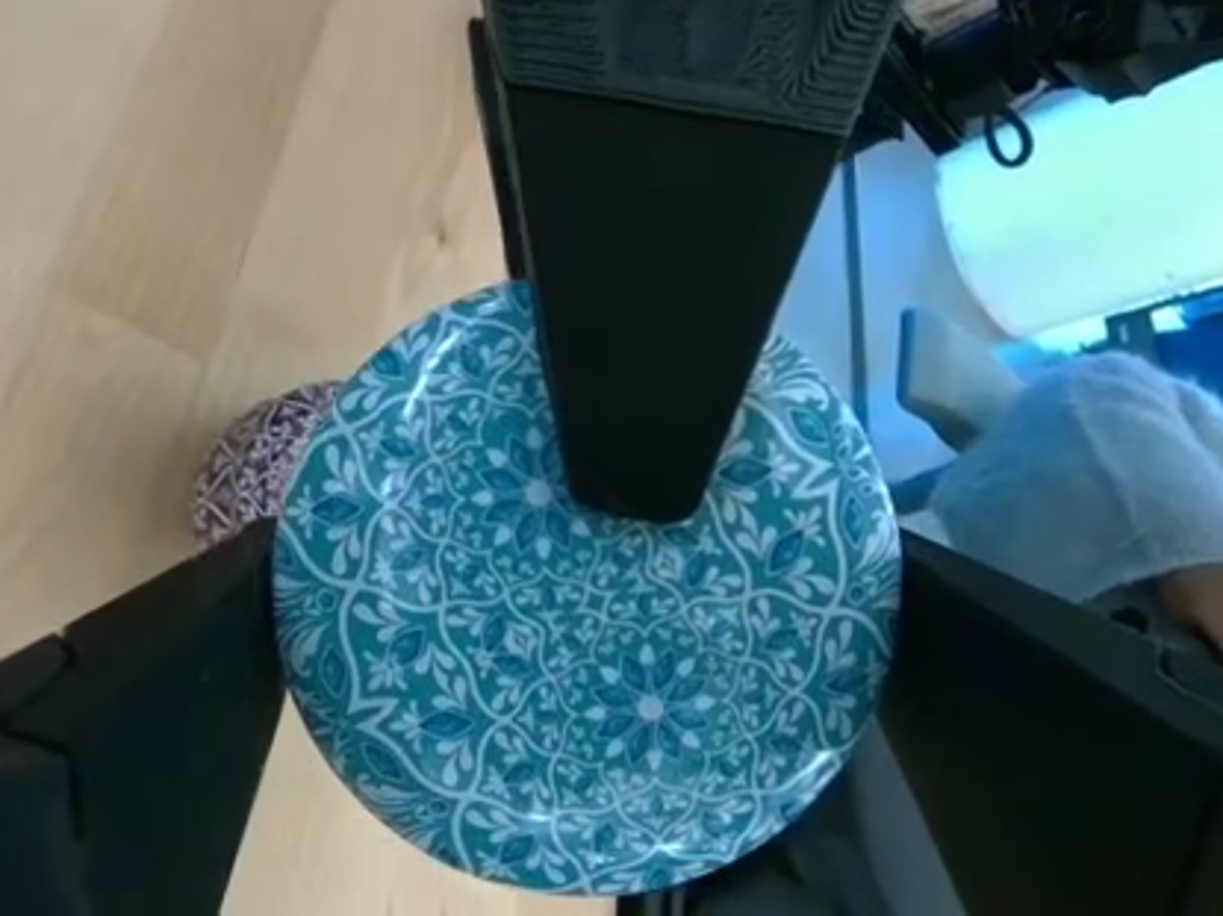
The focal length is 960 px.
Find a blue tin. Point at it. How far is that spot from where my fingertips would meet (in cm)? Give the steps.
Where the fingertips would meet: at (571, 561), depth ~ 11.0 cm
Blue tin: at (593, 625), depth ~ 8.9 cm
Forward = object depth - fingertip depth = 8.9 - 11.0 = -2.1 cm
Right of the fingertips ~ 0.0 cm
Down from the fingertips ~ 0.2 cm
Total distance = sqrt(forward**2 + right**2 + down**2) = sqrt((-2.1)**2 + 0.0**2 + 0.2**2) = 2.1 cm
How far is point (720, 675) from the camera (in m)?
0.088
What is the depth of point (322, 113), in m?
0.322
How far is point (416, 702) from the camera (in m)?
0.088
